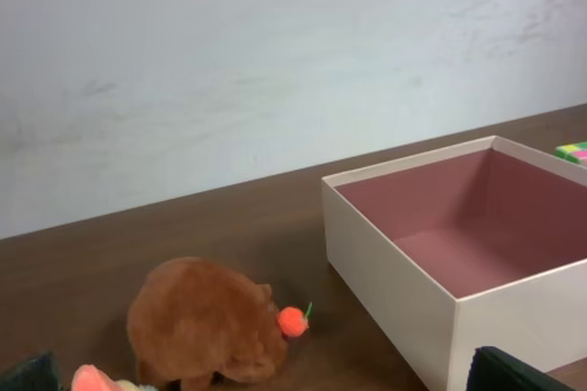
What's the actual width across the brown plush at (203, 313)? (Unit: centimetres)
Roughly 10.6cm
